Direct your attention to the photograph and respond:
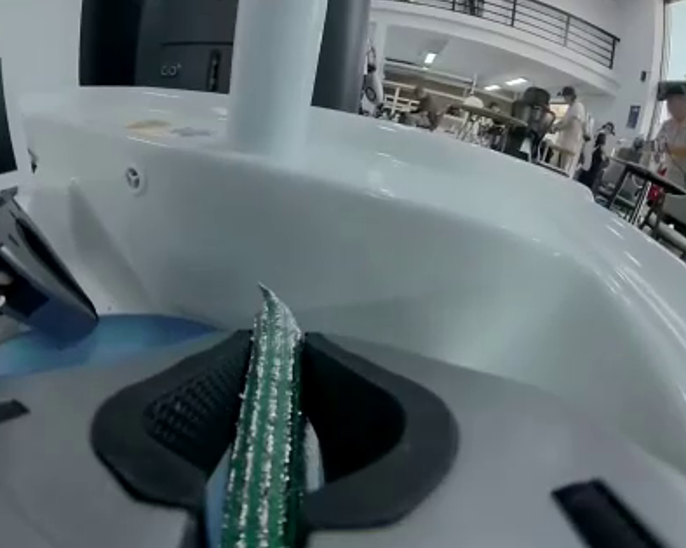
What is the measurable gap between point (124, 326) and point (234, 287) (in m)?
0.092

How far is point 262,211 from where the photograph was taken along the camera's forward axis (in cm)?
14.4

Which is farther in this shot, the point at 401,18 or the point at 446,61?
the point at 446,61

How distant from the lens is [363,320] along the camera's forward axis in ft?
0.541

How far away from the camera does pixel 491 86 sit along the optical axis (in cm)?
420.5

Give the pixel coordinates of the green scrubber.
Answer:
(246, 538)

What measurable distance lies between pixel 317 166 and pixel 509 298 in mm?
128

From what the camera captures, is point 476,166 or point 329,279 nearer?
point 329,279

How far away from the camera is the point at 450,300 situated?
5.76 inches

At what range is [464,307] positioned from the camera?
147mm

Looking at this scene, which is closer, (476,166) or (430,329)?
(430,329)

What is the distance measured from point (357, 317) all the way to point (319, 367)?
0.230 ft

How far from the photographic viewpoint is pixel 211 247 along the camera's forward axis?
16.2 cm

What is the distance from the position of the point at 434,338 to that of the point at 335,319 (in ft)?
0.197

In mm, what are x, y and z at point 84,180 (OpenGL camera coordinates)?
(-238, 74, -158)

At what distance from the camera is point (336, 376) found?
0.292 ft

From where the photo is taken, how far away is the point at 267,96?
121mm

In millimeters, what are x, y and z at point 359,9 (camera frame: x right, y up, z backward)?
(64, 501, -354)
